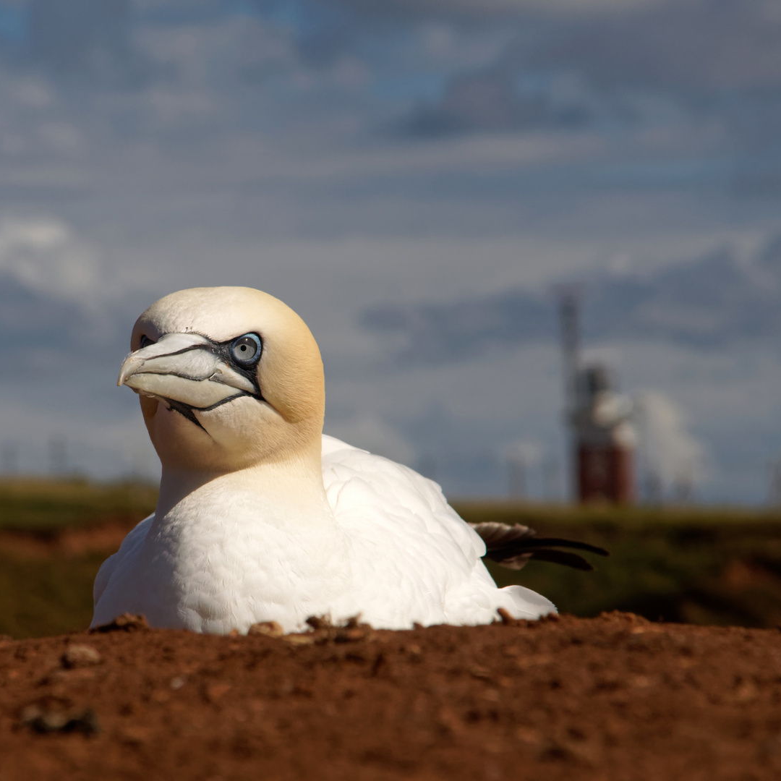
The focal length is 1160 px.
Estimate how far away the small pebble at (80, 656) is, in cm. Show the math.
Endpoints: (60, 660), (99, 653)
True span ≈ 16.5 cm
Span in pixels = √((99 - 60)² + (660 - 653)²) = 40 px
Distance = focal length · true span / span in pixels = 1160 · 16.5 / 40 = 478.5 cm
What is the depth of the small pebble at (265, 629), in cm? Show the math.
Endpoints: (248, 628), (284, 632)
True span ≈ 16.7 cm
Span in pixels = √((284 - 248)² + (632 - 628)²) = 36 px
Distance = focal length · true span / span in pixels = 1160 · 16.7 / 36 = 538.1 cm
